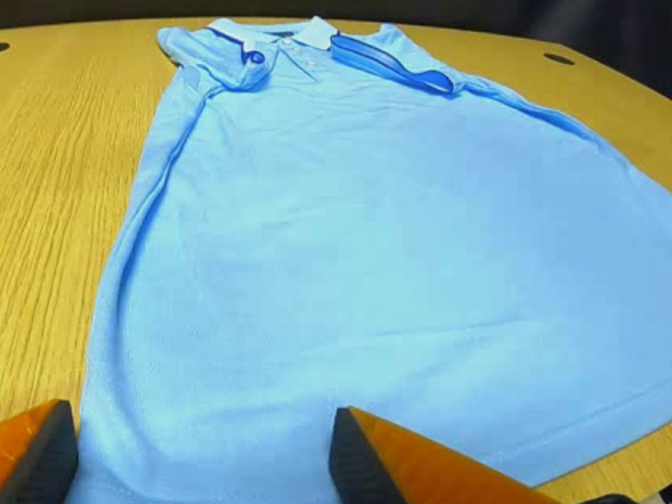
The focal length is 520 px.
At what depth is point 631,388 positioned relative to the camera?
0.197 m

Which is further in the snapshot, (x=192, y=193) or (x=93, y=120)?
(x=93, y=120)

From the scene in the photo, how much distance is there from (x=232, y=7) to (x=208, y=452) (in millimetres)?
694

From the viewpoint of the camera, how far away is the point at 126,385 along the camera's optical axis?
0.166 meters

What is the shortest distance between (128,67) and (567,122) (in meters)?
0.417

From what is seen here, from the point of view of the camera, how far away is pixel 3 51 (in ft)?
1.511

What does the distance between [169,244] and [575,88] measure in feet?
1.871

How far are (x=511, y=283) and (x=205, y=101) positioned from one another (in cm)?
27.0

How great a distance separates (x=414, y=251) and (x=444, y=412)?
10.0 cm

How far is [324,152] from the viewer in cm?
32.7

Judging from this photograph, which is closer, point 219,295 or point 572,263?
point 219,295

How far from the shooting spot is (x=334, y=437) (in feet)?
0.508

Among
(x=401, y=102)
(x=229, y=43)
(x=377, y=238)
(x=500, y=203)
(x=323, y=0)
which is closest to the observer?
(x=377, y=238)

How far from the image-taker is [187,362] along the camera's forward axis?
180mm

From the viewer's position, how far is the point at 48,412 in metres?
0.125

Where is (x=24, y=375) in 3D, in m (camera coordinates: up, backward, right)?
(-0.055, -0.160, -0.113)

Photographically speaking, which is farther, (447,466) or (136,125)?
(136,125)

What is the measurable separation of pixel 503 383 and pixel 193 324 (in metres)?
0.128

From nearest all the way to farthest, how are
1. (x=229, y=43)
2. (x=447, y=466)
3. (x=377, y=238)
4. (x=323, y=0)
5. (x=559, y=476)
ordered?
(x=447, y=466) → (x=559, y=476) → (x=377, y=238) → (x=229, y=43) → (x=323, y=0)

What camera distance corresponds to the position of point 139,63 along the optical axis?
1.466ft

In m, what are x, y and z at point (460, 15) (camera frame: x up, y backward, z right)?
(0.442, -0.767, 0.235)

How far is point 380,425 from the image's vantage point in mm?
145

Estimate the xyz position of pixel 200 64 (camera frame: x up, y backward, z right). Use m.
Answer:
(0.187, -0.406, -0.112)
